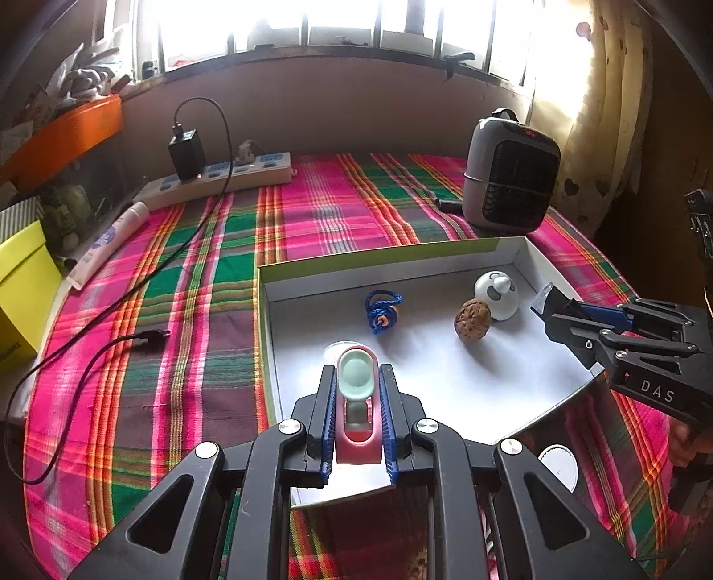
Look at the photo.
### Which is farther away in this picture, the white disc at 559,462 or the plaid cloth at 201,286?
My answer is the plaid cloth.

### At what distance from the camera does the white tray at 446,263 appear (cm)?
Depth: 22.1 centimeters.

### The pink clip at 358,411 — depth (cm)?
Close to 10.1 centimeters.

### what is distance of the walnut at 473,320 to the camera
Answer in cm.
16.5 centimeters.

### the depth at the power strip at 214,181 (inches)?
I'd estimate 12.5 inches.

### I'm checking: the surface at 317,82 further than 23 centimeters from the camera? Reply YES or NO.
YES

